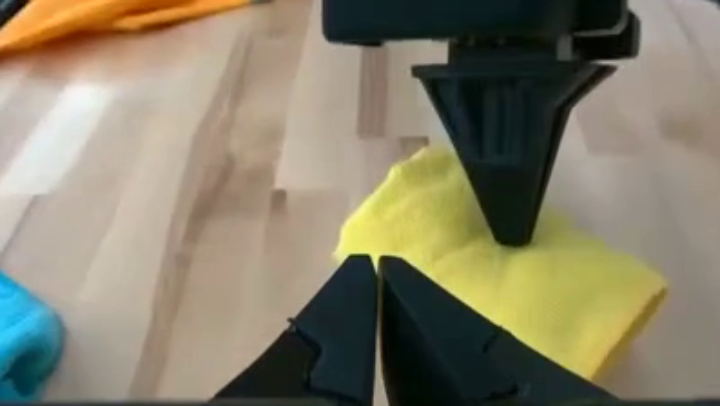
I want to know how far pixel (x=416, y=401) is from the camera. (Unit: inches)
3.1 in
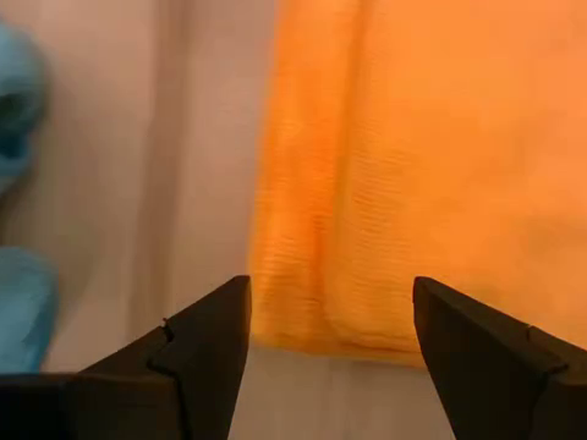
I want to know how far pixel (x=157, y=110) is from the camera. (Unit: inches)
5.6 in
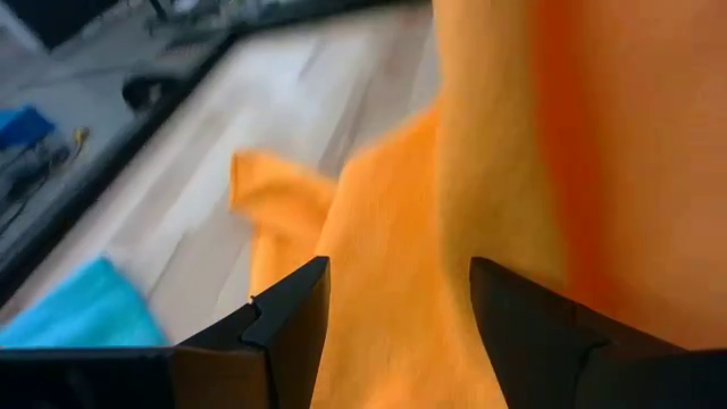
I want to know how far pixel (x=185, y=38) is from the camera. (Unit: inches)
138.2 in
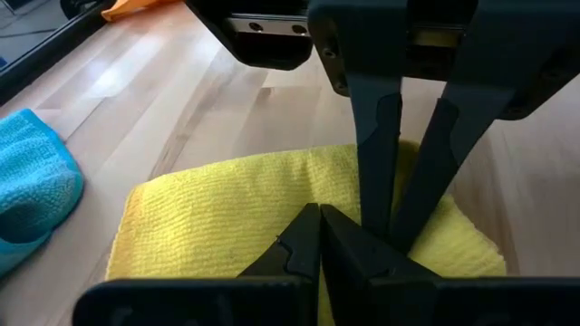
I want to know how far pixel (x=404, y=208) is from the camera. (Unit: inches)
3.3 in
